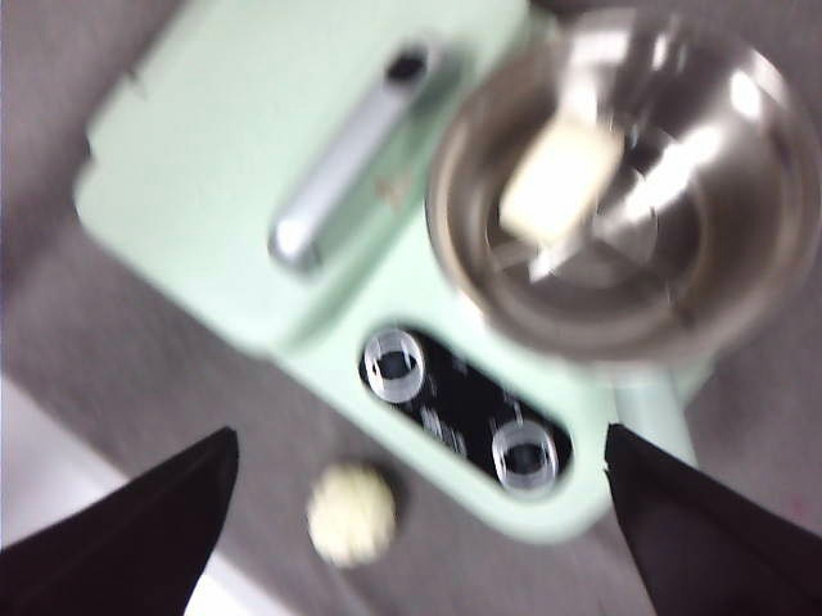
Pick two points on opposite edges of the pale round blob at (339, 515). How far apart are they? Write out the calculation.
Physical size ≈ 5.6 cm
Endpoints: (307, 515), (396, 515)
Size in the image = 396 - 307 = 89 px
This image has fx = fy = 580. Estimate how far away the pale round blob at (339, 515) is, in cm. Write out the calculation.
Depth = focal length · physical size / size in the image = 580 · 5.6 / 89 = 36.5 cm
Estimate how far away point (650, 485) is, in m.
0.100
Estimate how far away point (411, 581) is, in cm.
37.6
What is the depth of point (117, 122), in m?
0.331
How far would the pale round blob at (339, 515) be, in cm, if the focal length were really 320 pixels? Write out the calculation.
Depth = focal length · physical size / size in the image = 320 · 5.6 / 89 = 20.1 cm
